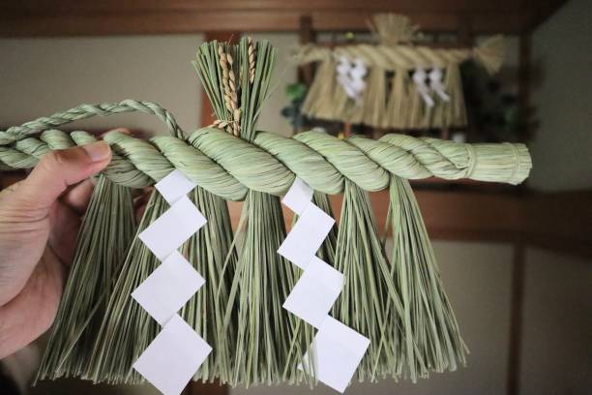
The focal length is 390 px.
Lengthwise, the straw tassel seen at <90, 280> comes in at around 0.168 m.
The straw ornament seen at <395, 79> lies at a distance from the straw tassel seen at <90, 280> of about 0.628 m.
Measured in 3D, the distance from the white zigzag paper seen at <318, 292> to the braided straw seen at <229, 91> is 0.172 m.
